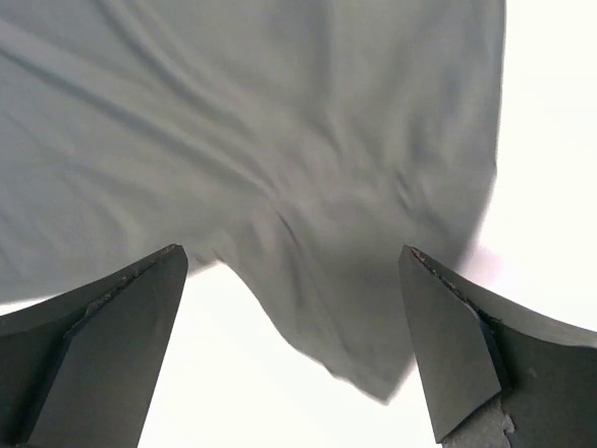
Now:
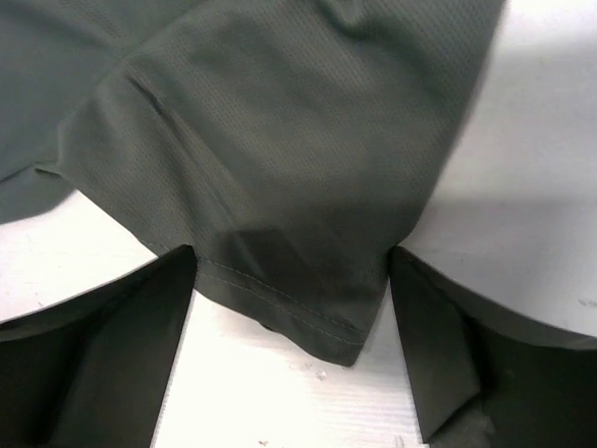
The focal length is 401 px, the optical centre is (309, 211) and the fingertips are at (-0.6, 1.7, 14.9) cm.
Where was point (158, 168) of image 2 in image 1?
[286, 271]
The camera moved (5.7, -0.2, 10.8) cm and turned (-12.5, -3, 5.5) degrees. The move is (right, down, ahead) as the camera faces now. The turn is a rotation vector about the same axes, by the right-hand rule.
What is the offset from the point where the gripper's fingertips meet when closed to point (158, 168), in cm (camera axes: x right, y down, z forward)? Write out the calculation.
Match in image 1: (286, 271)
Lens distortion: small
Without the rotation = (286, 271) rotated by (12.5, 3, -5.5) degrees = (309, 184)
Shift in x = 309 - 158 = 151 px
Pixels from centre = 309 - 309 = 0 px
Depth = (focal length * move right - pixels from centre * move ahead) / shift = (401 * 5.7 - 0 * 10.8) / 151 = (2285.7 - 0) / 151 = 2285.7 / 151 = 15.1 cm
Right of the camera = (x - centre x) * depth / focal length = (158 - 309) * 15.1 / 401 = -5.7 cm
Down from the camera = (y - centre y) * depth / focal length = (168 - 211) * 15.1 / 401 = -1.6 cm
Offset = (right, down, depth) - fingertips = (-5.7, -1.6, 15.1) - (-0.6, 1.7, 14.9) = (-5.1, -3.3, 0.2) cm
Between the fingers? no
